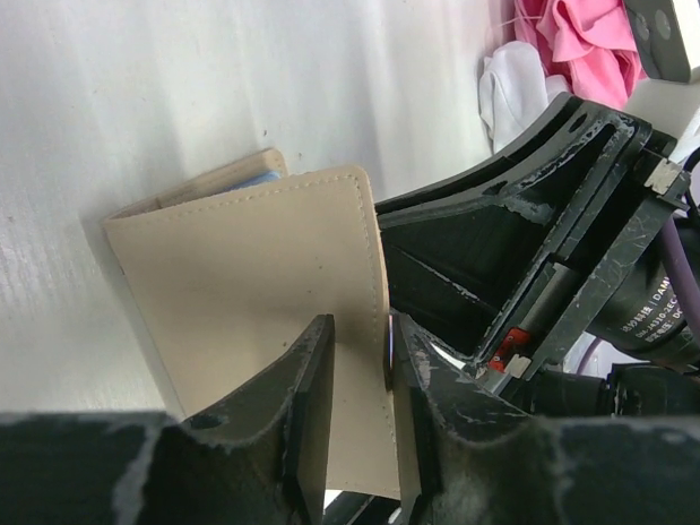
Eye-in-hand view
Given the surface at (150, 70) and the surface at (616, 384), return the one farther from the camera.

the surface at (616, 384)

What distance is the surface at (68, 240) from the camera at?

0.139 m

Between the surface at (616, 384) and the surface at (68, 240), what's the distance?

0.394 m

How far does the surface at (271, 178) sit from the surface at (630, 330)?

0.147 m

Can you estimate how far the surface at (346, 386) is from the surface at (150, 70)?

0.117 m

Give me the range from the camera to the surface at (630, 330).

0.173 m

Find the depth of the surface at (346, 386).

0.149 m

